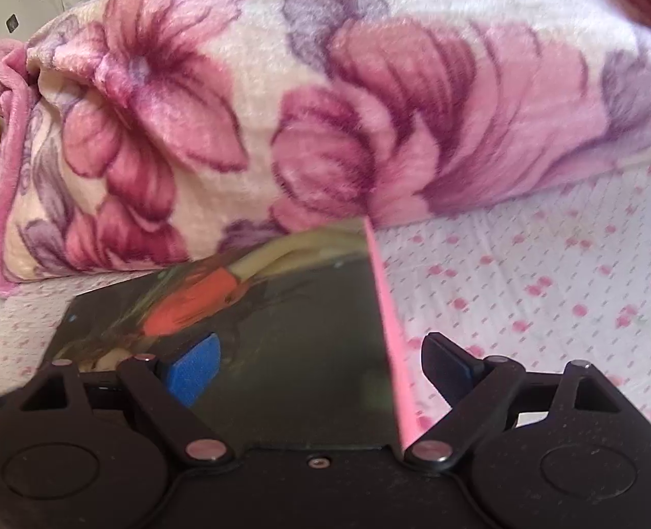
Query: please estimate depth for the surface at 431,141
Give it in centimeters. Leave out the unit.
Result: 34.7
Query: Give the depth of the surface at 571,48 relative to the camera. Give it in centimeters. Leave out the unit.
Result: 28.4
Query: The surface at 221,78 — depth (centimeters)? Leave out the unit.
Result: 36.2
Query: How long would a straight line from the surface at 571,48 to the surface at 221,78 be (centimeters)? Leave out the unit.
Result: 37.5
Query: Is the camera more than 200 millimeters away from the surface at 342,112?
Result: yes
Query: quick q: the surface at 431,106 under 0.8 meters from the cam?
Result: yes
